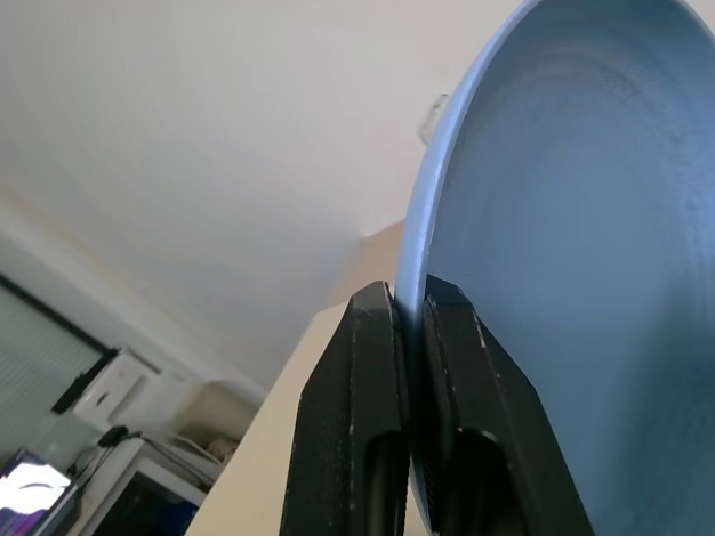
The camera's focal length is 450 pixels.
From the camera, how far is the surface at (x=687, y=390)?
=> That's 6.6 inches.
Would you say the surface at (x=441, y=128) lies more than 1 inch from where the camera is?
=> Yes
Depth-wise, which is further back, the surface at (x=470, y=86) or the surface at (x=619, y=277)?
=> The surface at (x=619, y=277) sits farther back.
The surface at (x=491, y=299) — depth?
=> Its depth is about 4.8 inches.
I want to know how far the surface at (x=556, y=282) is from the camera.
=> Estimated at 5.6 inches.
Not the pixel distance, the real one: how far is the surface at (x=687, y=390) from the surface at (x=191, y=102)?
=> approx 34.5 inches
